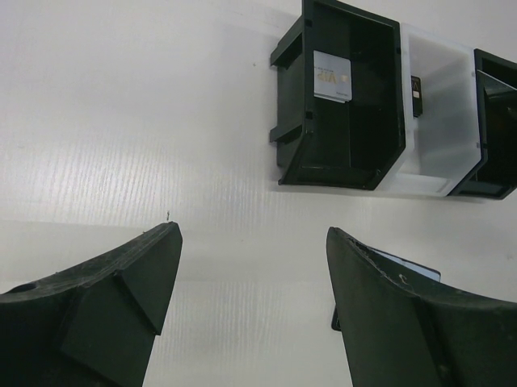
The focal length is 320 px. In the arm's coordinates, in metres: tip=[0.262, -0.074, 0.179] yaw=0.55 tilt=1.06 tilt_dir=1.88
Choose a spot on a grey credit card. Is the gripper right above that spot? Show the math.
Grey credit card: pixel (333, 70)
Going straight down, the gripper lands at: (188, 232)
Error right in the picture ≈ 0.164 m
Error up in the picture ≈ 0.199 m
Picture right, in the arm's axes = (cos(yaw), sin(yaw)) = (cos(0.55), sin(0.55)) = (0.853, 0.523)
Picture up, in the arm's axes = (-sin(yaw), cos(yaw)) = (-0.523, 0.853)
Move = error right · picture right + error up · picture up = 0.164 · (0.853, 0.523) + 0.199 · (-0.523, 0.853) = (0.036, 0.256) m
Target = tip + move = (0.262, -0.074) + (0.036, 0.256) = (0.298, 0.182) m
Distance to move = √(0.036² + 0.256²) = 0.259 m
Lined up (within 0.02 m)? 0.259 ≥ 0.02, so no
